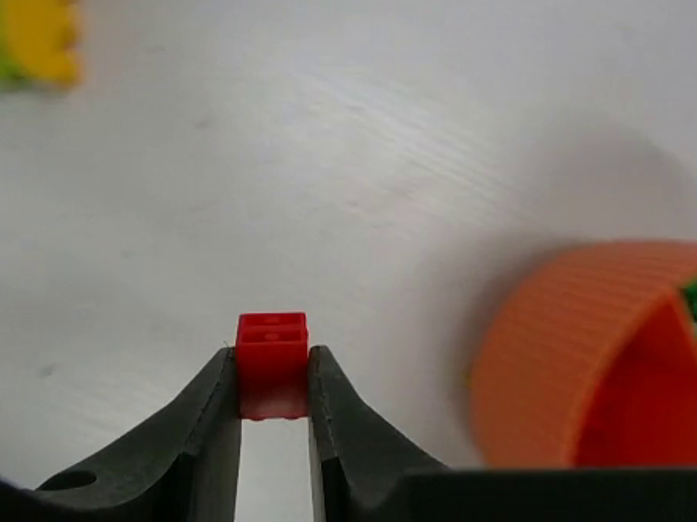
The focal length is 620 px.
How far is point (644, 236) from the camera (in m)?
0.308
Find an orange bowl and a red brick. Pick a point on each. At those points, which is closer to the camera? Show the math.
Orange bowl: at (560, 354), depth ≈ 22.0 cm
Red brick: at (272, 345), depth ≈ 14.3 cm
Comparison: 14.3 < 22.0
Closer to the camera: red brick
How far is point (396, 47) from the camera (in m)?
0.268
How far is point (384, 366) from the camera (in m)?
0.290
